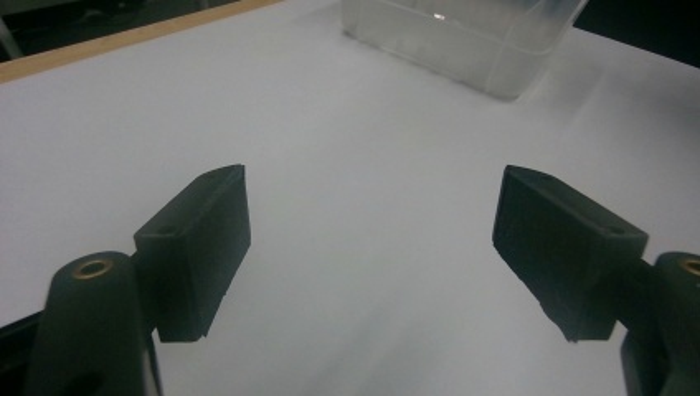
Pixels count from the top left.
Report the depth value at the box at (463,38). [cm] 33.5
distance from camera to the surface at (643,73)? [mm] 429
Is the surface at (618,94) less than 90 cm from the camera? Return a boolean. True
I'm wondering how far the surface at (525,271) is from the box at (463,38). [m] 0.303
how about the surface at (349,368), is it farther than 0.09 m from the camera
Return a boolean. True
